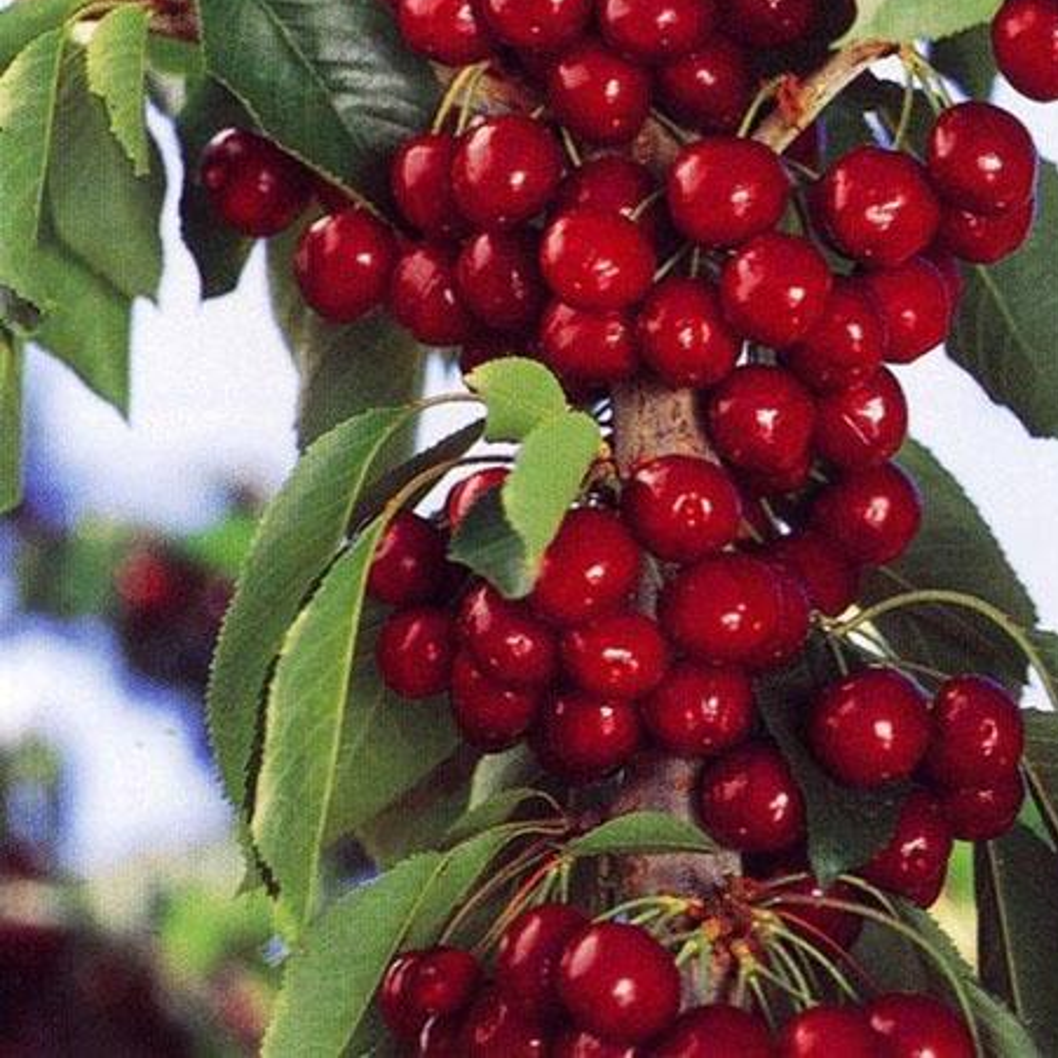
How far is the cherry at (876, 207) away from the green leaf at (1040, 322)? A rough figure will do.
14 cm
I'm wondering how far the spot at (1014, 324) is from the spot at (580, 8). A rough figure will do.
16 cm
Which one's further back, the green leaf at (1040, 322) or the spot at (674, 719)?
the green leaf at (1040, 322)
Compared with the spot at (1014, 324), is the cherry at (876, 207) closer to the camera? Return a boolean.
true
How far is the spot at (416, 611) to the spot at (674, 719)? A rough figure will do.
6 cm
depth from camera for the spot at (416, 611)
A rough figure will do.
78 cm
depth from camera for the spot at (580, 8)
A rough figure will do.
77 cm
